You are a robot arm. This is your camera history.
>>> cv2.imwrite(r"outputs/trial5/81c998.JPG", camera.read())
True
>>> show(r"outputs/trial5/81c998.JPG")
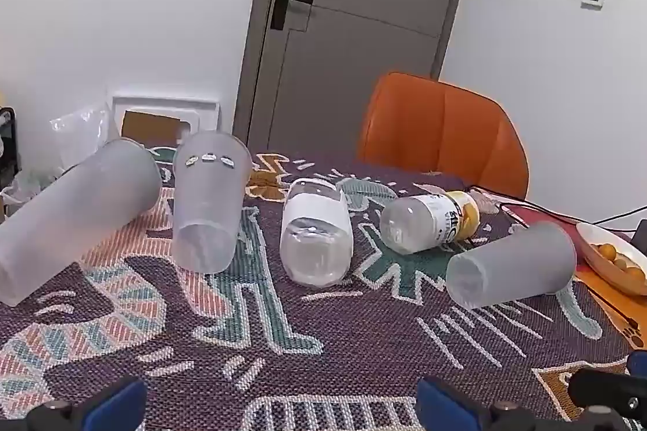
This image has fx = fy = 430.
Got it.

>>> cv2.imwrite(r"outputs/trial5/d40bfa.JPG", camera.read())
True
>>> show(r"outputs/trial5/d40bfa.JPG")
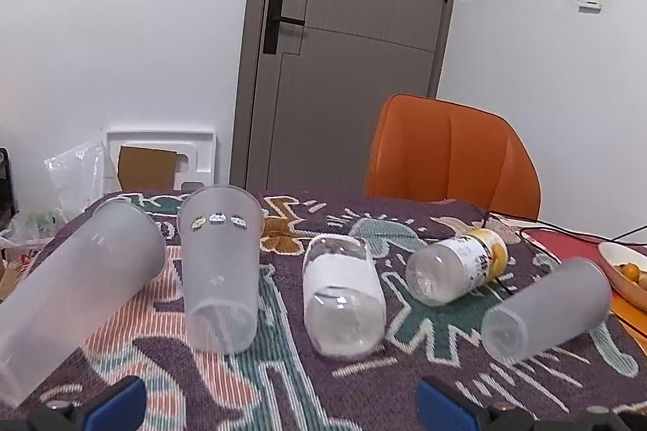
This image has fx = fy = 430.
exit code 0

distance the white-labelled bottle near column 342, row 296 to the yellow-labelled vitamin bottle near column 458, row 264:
15.5 centimetres
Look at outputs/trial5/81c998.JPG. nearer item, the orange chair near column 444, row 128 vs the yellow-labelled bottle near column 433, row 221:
The yellow-labelled bottle
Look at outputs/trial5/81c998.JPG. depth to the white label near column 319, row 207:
38.2 centimetres
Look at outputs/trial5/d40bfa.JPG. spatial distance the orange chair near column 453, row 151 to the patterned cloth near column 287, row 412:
85.6 centimetres
